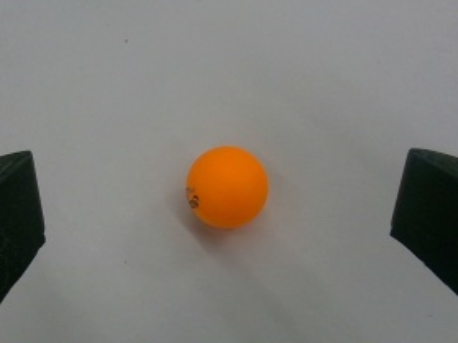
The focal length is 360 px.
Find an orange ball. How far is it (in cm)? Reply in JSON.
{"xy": [227, 178], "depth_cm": 16.3}
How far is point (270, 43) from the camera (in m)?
0.250
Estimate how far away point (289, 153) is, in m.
0.209
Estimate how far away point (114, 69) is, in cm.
24.1
